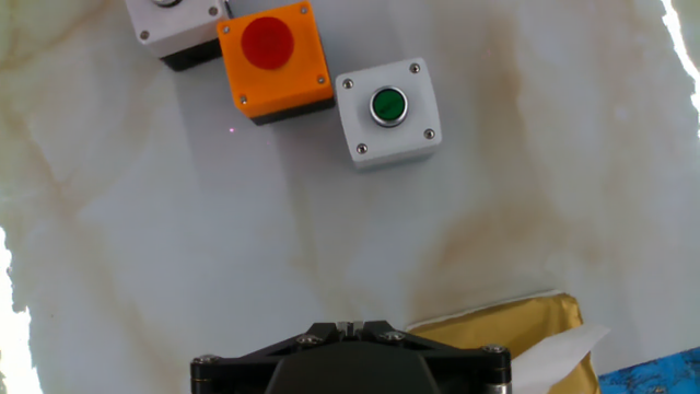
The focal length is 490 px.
Operator: Someone meant to say 'the right one' of the red button at (268, 38) and the green button at (387, 103), as the camera sees them, but said 'the left one' by mistake. Which did they intend, the green button at (387, 103) or the red button at (268, 38)?
A) the green button
B) the red button
Robot: A)
Operator: Which side of the green button at (387, 103), left or right in the camera view, faces away from the red button at (268, 38)?
A) right
B) left
Robot: A)
